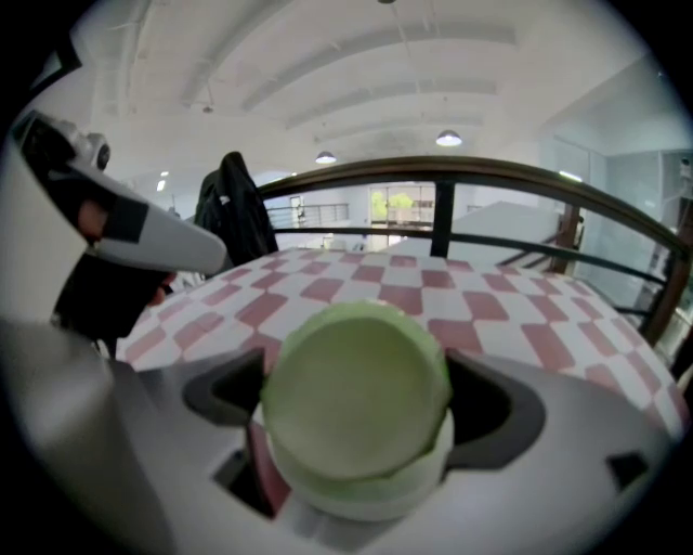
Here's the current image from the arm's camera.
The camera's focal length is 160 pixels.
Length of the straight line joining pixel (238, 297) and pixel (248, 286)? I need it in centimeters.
Approximately 4.6 centimeters.

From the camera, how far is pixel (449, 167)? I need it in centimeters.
Approximately 35.3 centimeters.

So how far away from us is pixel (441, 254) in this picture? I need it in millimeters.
Approximately 470 millimeters.

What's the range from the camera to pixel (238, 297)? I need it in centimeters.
Approximately 26.9 centimeters.

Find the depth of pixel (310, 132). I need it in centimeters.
Approximately 389.1 centimeters.

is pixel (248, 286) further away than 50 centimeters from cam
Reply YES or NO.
NO.

